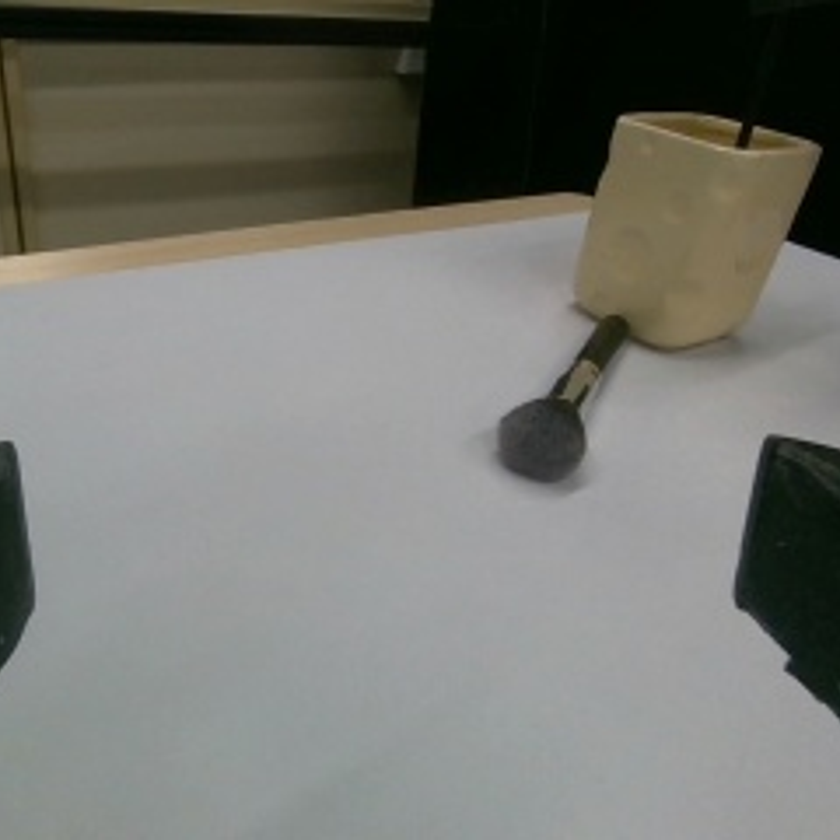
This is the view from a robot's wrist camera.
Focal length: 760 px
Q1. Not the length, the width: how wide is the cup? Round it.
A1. 10cm

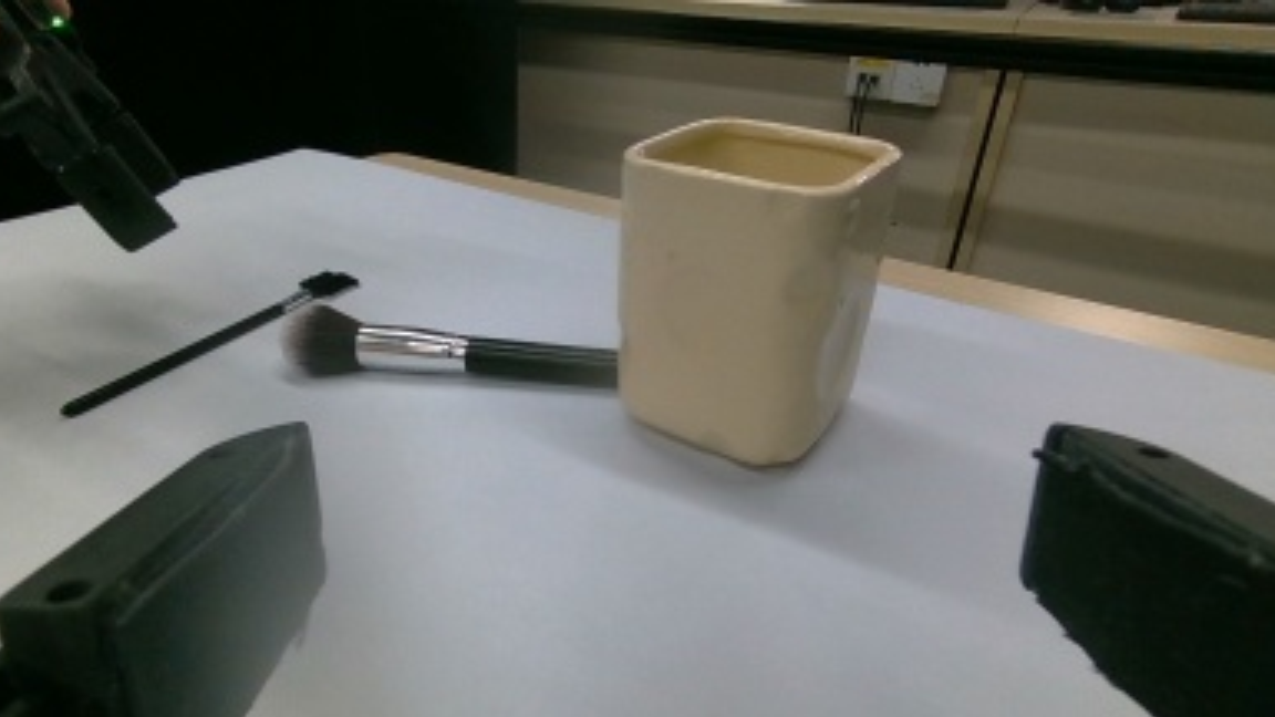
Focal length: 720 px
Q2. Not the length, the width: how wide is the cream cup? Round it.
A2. 9cm

